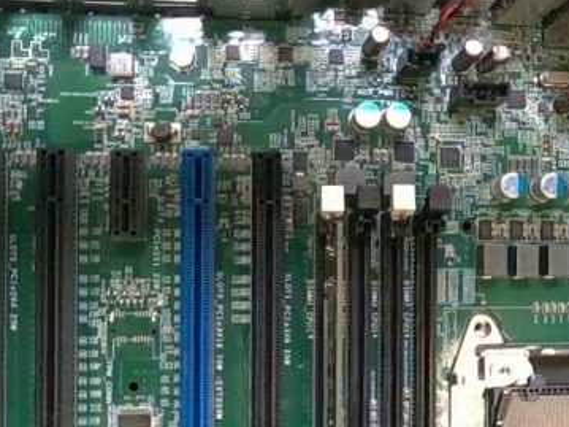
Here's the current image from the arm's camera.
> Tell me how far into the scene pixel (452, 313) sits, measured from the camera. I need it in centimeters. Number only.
19.3
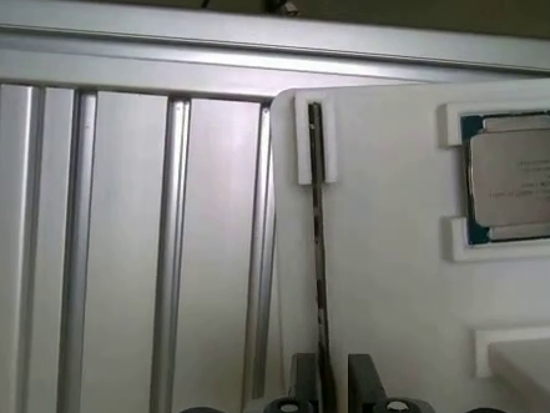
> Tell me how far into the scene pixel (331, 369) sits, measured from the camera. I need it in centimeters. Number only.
20.1
